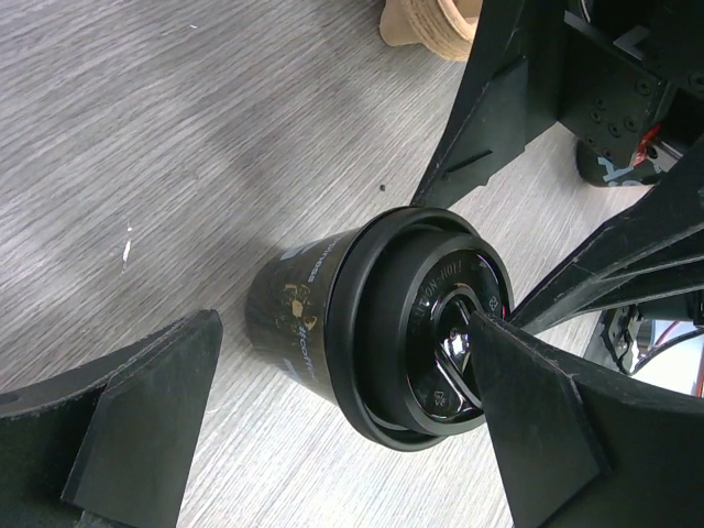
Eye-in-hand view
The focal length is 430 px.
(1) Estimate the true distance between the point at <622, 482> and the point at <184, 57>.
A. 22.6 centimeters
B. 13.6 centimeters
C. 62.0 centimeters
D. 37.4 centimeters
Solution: A
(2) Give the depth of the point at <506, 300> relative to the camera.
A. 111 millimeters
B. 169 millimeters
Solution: B
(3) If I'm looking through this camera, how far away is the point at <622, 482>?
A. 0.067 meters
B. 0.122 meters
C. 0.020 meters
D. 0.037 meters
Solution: A
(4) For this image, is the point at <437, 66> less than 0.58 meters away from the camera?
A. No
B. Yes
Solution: B
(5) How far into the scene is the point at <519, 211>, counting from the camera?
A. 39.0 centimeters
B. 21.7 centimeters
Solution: A
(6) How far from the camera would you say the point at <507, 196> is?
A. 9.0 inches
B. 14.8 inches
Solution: B
